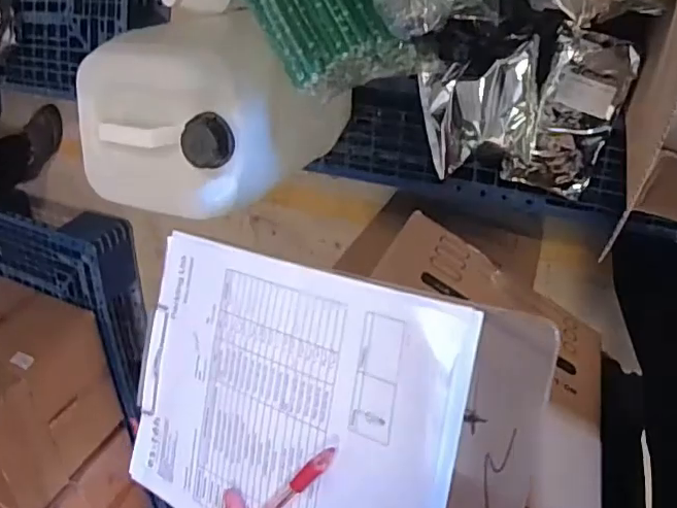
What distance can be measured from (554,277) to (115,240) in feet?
3.557

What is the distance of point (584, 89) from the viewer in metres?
0.834

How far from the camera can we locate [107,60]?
0.737m

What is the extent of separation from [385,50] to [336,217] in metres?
0.660

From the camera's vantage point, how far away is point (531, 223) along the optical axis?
1.160 m

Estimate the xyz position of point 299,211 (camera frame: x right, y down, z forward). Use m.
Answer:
(-0.087, -0.093, 1.406)

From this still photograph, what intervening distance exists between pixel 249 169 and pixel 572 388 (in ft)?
1.555

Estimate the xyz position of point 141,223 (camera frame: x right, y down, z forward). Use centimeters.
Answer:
(-50.5, -6.9, 155.7)

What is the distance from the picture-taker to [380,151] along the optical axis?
1.097 metres

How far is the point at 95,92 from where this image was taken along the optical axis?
0.777 metres

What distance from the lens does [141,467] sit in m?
0.513

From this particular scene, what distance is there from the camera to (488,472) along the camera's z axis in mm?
320

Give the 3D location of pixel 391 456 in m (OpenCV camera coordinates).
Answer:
(0.026, 0.117, 0.354)

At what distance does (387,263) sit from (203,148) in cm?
25.9

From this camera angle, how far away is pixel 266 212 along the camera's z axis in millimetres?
1437

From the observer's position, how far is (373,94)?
3.474 ft
